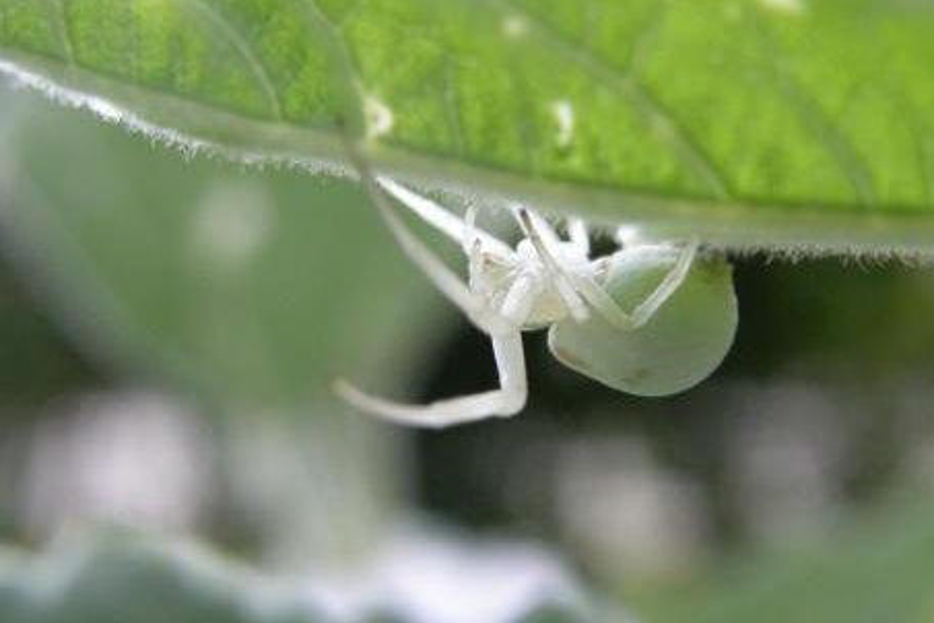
Operator: Depth of pixel (x=691, y=362) from the viewer in millimeters? Number only.
Robot: 115
Operator: Is the white crab spider out past 70 mm from the camera? Reply YES or NO.
Robot: YES.
Operator: How far into the scene is pixel (x=91, y=73), counting from the camera in millimeters? Number only.
Robot: 96
